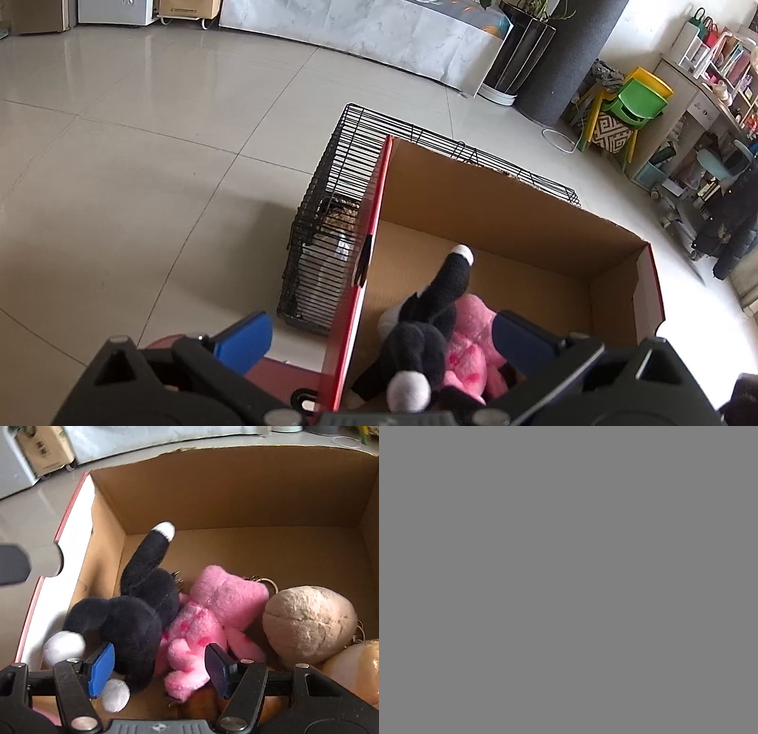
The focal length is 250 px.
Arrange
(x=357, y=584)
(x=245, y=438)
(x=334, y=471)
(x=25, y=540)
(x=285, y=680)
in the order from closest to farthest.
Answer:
(x=285, y=680)
(x=334, y=471)
(x=357, y=584)
(x=25, y=540)
(x=245, y=438)

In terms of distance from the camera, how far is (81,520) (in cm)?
23.1

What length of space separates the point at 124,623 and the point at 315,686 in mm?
144

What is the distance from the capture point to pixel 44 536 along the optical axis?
96.3cm

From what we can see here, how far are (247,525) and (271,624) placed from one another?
6.02 inches

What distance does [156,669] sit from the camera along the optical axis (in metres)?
0.22

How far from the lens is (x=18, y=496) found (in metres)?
1.41

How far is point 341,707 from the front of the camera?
0.06 metres

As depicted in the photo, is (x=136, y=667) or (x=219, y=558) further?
(x=219, y=558)

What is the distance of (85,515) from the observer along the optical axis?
23.8 cm

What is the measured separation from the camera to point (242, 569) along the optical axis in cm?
28.2

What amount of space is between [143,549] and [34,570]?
32.01 inches

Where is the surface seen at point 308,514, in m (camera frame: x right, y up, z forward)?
(0.143, 0.078, 0.274)

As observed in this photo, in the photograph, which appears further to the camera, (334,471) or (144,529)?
(144,529)

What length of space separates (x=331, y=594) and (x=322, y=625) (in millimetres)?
31

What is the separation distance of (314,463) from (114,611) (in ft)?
0.76

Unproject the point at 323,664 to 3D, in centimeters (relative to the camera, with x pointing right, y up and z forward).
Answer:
(10.8, -6.4, 17.4)

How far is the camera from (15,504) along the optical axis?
1.33 meters

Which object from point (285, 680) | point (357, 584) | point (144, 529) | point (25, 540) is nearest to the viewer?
point (285, 680)

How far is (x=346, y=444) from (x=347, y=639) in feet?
4.90

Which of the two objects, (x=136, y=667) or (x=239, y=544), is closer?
(x=136, y=667)

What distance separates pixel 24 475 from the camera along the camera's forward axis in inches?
52.90

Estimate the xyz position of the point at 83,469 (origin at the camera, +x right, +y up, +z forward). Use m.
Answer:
(-0.636, 0.693, 1.374)
